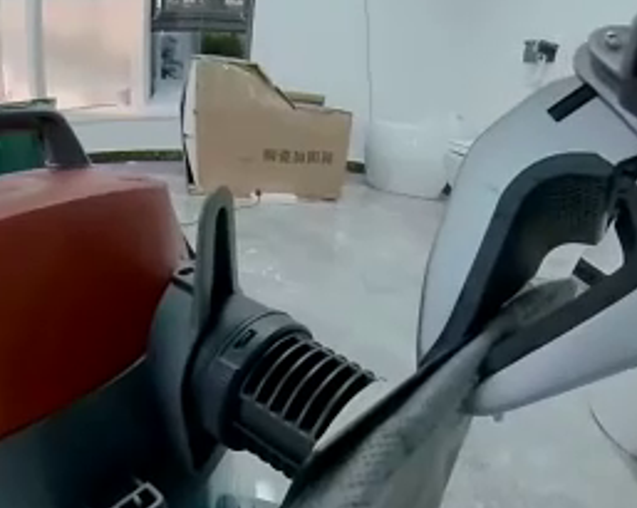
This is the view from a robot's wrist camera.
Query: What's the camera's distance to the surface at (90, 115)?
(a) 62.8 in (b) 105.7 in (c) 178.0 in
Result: b
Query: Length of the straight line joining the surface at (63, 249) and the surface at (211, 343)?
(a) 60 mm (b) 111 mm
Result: a
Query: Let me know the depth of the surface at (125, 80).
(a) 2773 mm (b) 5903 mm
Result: a
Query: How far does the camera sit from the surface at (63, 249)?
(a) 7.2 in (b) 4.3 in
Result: b
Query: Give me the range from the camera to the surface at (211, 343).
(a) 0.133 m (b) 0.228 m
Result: a
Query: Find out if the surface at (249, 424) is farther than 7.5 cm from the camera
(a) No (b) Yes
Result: b
